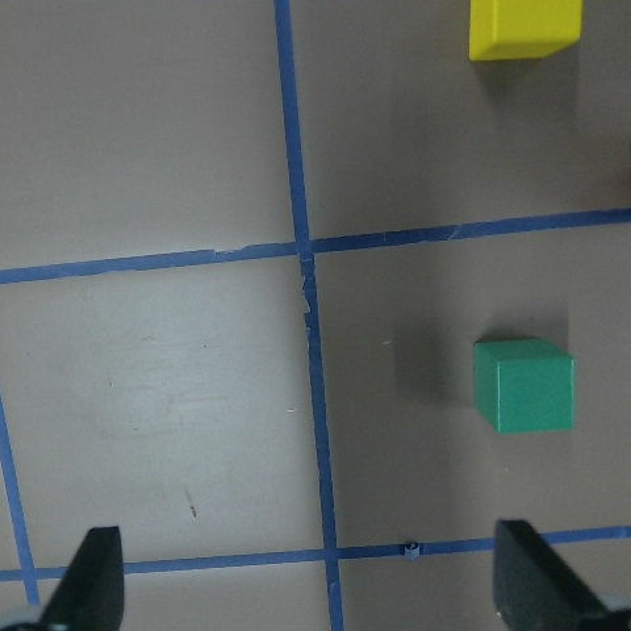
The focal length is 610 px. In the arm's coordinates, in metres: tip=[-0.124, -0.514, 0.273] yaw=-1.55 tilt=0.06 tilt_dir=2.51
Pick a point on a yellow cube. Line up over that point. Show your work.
Yellow cube: pixel (510, 29)
Spot straight below the gripper: (290, 335)
Gap right in the picture ≈ 0.128 m
Gap up in the picture ≈ 0.185 m
Picture right, in the arm's axes = (cos(yaw), sin(yaw)) = (cos(-1.55), sin(-1.55)) = (0.021, -1.000)
Picture up, in the arm's axes = (-sin(yaw), cos(yaw)) = (1.000, 0.021)
Move = gap right × picture right + gap up × picture up = 0.128 × (0.021, -1.000) + 0.185 × (1.000, 0.021) = (0.188, -0.124) m
Goal = tip + move = (-0.124, -0.514) + (0.188, -0.124) = (0.064, -0.638) m
Distance to move = √(0.188² + (-0.124)²) = 0.225 m
Lined up before moving (within 0.02 m)? 0.225 ≥ 0.02, so no
